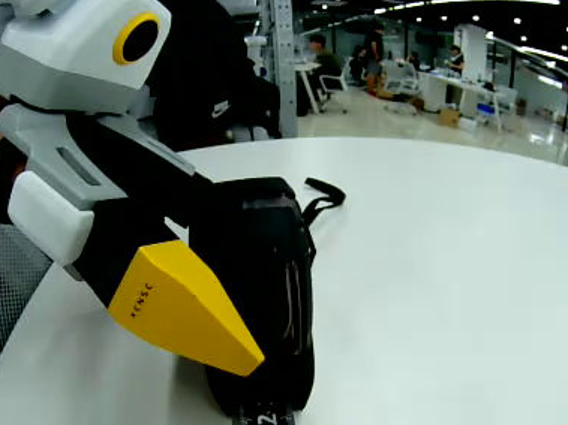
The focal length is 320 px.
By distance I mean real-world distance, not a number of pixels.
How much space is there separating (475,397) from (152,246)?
6.65 inches

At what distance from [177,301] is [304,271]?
5.4 centimetres

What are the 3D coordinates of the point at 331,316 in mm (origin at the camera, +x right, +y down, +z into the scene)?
(30, 64, 187)

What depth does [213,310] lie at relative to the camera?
0.278 feet

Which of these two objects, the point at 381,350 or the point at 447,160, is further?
the point at 447,160

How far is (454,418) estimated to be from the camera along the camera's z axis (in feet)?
0.383

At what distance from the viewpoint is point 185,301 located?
0.081 m

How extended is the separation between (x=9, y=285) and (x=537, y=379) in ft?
1.374

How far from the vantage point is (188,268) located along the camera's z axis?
0.087m

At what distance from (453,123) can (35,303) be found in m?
4.436

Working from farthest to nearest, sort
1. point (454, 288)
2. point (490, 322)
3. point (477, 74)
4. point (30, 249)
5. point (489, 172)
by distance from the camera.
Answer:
point (477, 74), point (489, 172), point (30, 249), point (454, 288), point (490, 322)

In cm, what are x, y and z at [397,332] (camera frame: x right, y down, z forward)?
(6.9, 6.9, 17.0)

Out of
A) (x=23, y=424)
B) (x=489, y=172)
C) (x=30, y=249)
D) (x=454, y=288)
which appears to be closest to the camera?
(x=23, y=424)

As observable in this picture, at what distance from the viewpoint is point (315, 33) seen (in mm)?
5104

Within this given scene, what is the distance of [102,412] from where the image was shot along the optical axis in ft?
0.413

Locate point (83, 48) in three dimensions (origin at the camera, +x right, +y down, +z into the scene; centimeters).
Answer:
(-6.6, -6.1, 8.3)

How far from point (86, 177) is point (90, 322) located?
15.3 cm

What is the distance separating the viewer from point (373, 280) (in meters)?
0.214

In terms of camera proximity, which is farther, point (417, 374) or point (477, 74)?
point (477, 74)

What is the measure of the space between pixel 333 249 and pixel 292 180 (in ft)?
0.504

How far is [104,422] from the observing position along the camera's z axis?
0.394 ft

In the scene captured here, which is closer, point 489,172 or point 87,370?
point 87,370

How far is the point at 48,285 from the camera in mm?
224
